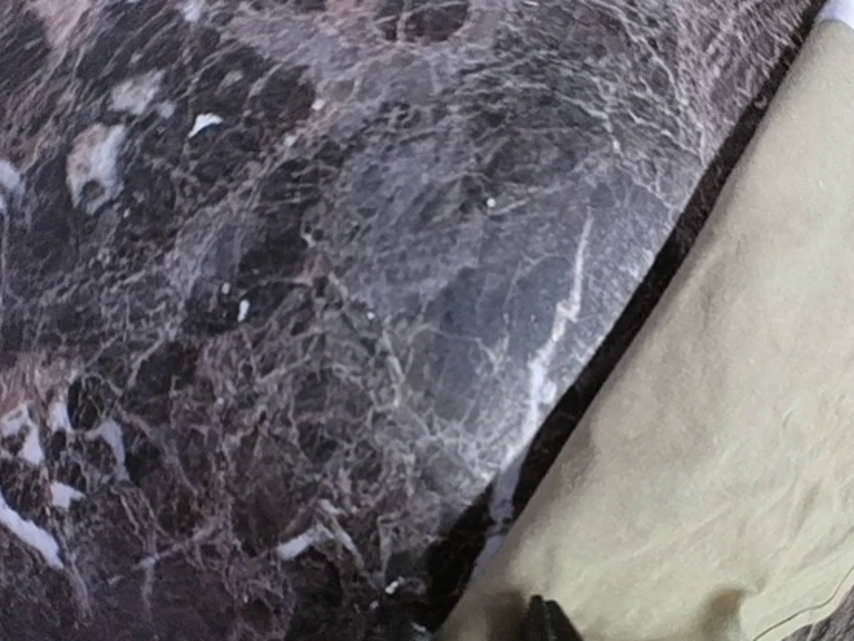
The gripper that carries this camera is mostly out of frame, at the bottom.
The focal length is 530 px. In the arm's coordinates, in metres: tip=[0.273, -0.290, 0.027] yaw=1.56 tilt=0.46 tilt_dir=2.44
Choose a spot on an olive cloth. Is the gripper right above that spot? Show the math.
Olive cloth: pixel (768, 450)
Going straight down, the gripper lands at: (451, 593)
Gap right in the picture ~ 0.081 m
Gap up in the picture ~ 0.024 m
Picture right, in the arm's axes = (cos(yaw), sin(yaw)) = (cos(1.56), sin(1.56)) = (0.011, 1.000)
Picture up, in the arm's axes = (-sin(yaw), cos(yaw)) = (-1.000, 0.011)
Move = gap right * picture right + gap up * picture up = 0.081 * (0.011, 1.000) + 0.024 * (-1.000, 0.011) = (-0.023, 0.081) m
Target = tip + move = (0.273, -0.290) + (-0.023, 0.081) = (0.250, -0.209) m
Distance to move = sqrt((-0.023)**2 + 0.081**2) = 0.084 m
Lined up (within 0.02 m)? 0.084 >= 0.02, so no
